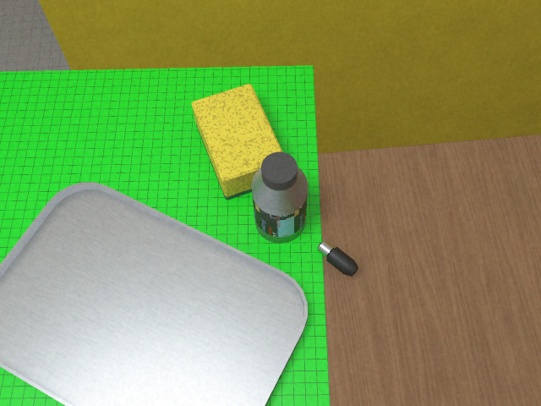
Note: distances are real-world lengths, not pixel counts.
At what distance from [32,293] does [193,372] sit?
0.553 feet

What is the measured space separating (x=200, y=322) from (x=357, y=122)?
0.748 metres

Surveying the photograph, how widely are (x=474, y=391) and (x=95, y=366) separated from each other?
0.323 meters

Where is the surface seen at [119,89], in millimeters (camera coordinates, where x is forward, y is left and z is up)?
(679, 165, 124)

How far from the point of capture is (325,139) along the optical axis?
126.0cm

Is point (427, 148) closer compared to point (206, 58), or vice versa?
point (427, 148)

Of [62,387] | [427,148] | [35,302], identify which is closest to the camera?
[62,387]

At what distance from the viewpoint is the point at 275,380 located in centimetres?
51.9

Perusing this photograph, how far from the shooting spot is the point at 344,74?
108.1 centimetres

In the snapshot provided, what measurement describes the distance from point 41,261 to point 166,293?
12.3cm

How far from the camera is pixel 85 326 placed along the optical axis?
1.815 ft

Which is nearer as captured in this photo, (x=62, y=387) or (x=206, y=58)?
(x=62, y=387)

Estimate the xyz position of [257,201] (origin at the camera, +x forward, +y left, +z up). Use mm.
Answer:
(534, 11, 1)

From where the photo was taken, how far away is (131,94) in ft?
2.215

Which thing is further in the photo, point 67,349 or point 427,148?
point 427,148

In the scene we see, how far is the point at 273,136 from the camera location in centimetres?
59.7

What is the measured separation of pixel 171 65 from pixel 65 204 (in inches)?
18.52

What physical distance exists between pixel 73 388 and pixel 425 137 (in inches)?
37.22

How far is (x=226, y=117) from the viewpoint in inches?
23.95

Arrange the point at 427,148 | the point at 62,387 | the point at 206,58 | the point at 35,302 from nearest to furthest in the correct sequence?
the point at 62,387 → the point at 35,302 → the point at 427,148 → the point at 206,58

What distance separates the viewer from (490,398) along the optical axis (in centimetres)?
52.0

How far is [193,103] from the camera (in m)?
0.618

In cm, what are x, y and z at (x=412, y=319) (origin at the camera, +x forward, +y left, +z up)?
(55.3, -12.7, -10.3)
